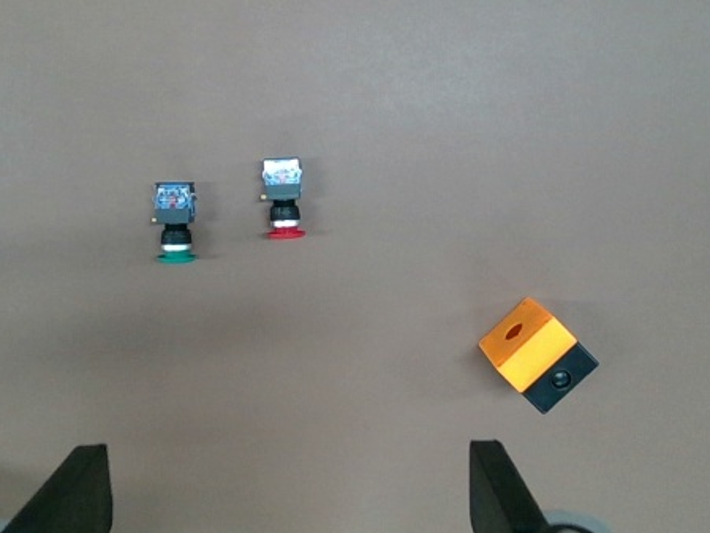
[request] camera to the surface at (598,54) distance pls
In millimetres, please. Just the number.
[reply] 591
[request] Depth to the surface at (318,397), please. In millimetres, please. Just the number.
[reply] 653
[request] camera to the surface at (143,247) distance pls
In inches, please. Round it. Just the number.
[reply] 24
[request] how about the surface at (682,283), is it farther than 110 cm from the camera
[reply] No.
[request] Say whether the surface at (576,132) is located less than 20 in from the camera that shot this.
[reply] No.
